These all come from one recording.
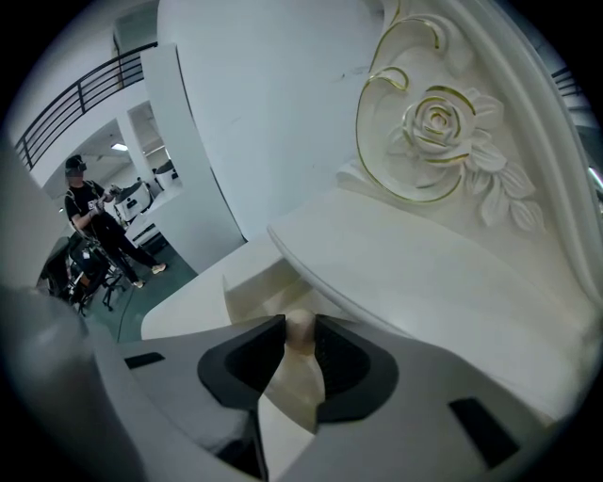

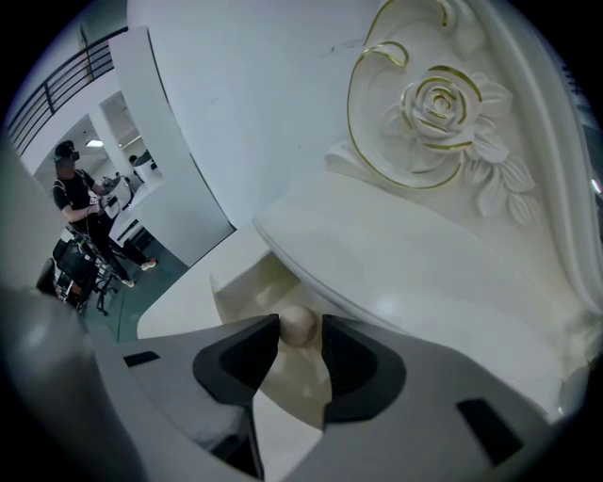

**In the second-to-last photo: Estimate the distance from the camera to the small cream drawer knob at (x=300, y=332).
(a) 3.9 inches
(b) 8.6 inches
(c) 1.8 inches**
a

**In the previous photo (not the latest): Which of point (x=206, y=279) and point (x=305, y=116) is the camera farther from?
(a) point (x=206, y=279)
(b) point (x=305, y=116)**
a

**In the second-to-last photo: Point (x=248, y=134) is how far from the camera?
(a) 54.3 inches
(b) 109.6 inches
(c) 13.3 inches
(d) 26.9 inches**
c

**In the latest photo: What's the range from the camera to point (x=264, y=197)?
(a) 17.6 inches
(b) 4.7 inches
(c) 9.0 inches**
a

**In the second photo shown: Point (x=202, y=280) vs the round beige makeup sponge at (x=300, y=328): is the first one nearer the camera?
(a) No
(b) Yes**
a

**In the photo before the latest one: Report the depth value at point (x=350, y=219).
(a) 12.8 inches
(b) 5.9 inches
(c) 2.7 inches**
b

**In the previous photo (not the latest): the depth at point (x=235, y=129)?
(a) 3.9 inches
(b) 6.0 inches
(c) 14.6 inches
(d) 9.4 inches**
c

